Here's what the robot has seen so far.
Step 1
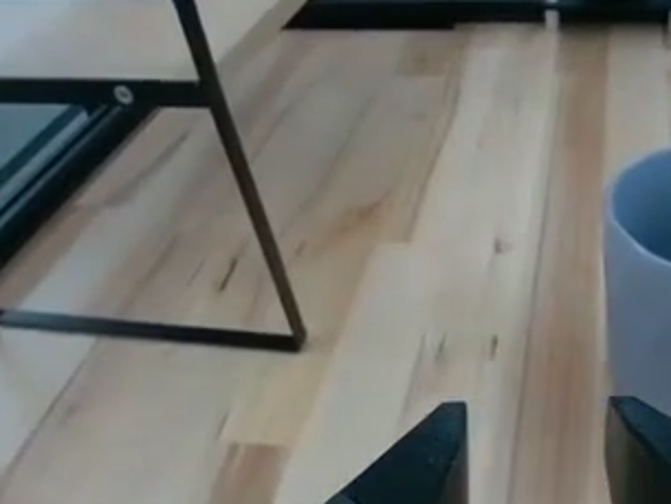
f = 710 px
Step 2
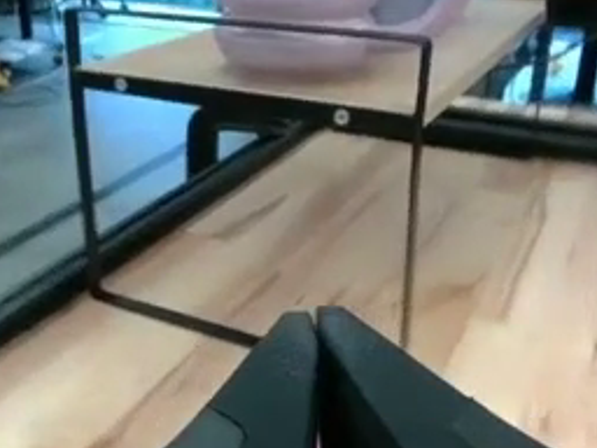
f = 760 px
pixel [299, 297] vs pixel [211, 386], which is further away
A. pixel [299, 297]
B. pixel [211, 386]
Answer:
A.
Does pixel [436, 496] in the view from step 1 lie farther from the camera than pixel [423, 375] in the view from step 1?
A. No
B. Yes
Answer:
A.
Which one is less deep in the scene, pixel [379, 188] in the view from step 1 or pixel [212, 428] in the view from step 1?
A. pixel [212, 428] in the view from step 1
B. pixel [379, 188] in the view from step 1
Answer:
A.
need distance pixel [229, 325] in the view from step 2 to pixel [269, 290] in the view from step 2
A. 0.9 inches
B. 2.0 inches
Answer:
B.
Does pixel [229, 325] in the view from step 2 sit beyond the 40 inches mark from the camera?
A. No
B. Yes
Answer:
A.
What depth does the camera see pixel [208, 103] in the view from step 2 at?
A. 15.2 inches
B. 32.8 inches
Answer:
A.
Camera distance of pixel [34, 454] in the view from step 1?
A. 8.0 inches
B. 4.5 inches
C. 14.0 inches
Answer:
C.
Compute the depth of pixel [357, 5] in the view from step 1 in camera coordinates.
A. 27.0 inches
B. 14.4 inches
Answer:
A.
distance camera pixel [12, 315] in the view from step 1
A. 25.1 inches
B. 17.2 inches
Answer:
B.
